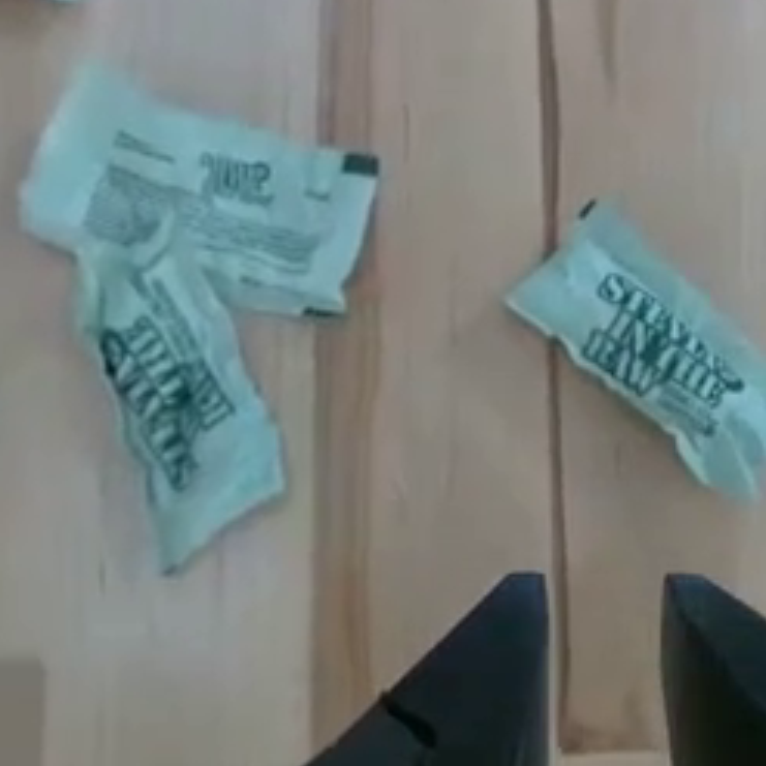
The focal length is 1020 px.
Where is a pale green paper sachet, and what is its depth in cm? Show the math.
Location: (141, 162)
Edges: (43, 144), (360, 250)
Size in pixels = sqrt((360 - 43)^2 + (250 - 144)^2) = 334 px
True size ≈ 5.8 cm
Distance = focal length * true size / size in pixels = 1020 * 5.8 / 334 = 17.7 cm
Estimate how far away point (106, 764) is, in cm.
16.7
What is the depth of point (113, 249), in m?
0.177
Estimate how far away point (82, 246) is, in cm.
17.6
